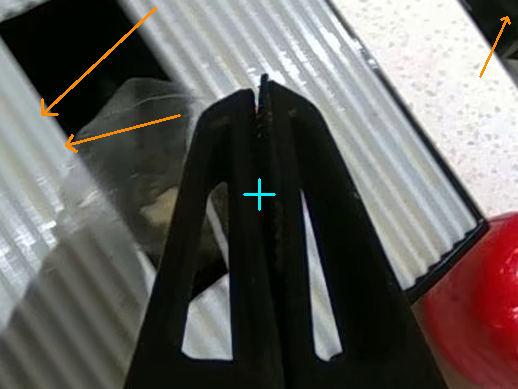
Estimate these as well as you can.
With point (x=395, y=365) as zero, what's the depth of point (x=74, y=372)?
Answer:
6.3 cm.
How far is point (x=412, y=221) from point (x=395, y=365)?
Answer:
11.0 cm.
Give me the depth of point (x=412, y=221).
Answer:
18.7 cm.
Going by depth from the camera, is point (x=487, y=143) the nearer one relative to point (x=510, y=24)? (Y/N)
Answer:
Y.
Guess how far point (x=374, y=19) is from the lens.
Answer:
40.5 cm.
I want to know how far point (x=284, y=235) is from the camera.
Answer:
9.6 cm.
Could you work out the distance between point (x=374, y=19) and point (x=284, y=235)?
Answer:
32.9 cm.
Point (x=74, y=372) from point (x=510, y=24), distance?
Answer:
104.6 cm.
